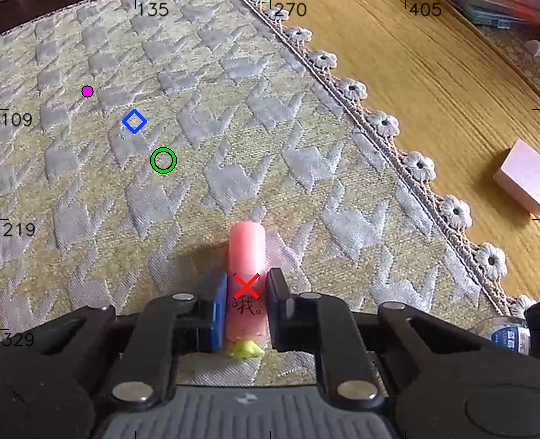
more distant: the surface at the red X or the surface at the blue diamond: The surface at the blue diamond
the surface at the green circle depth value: 20.4 centimetres
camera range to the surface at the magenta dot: 23.1 centimetres
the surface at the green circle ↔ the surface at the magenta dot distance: 8.8 centimetres
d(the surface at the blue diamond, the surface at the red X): 13.5 centimetres
